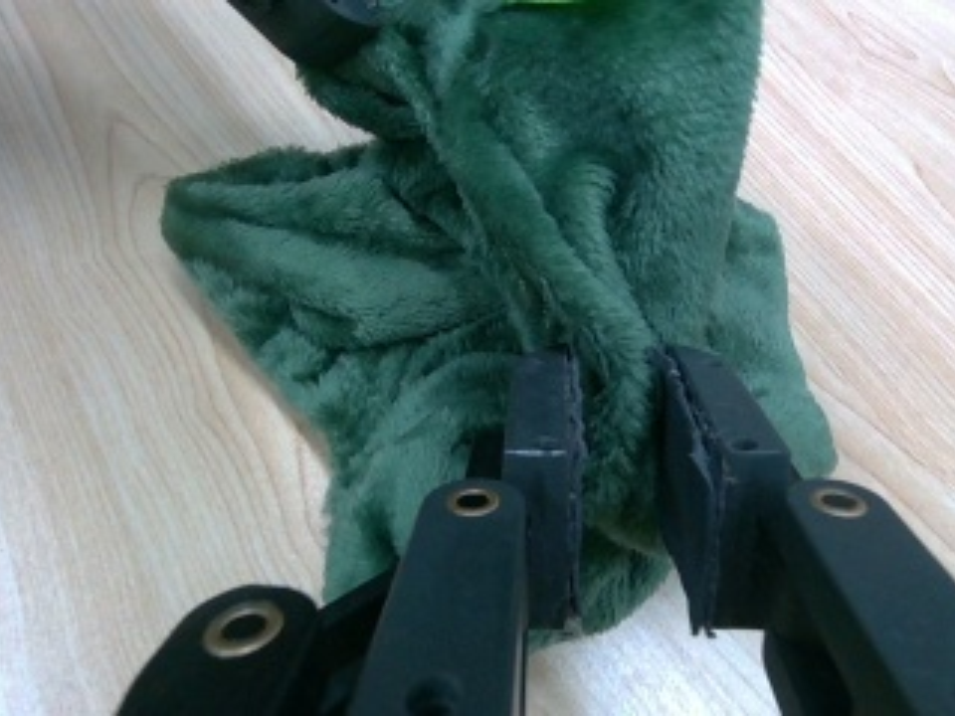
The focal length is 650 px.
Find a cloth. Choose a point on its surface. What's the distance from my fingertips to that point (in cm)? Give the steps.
Where the fingertips would meet: pixel (611, 395), depth ≈ 11.2 cm
Cloth: pixel (532, 222), depth ≈ 10.4 cm
Forward = object depth − fingertip depth = 10.4 − 11.2 = -0.8 cm
Right of the fingertips ≈ -1.3 cm
Down from the fingertips ≈ -2.8 cm
Distance = √(forward² + right² + down²) = √((-0.8)² + (-1.3)² + (-2.8)²) = 3.2 cm
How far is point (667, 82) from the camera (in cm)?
10.9
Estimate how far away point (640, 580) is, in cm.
11.5
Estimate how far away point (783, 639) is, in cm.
7.1
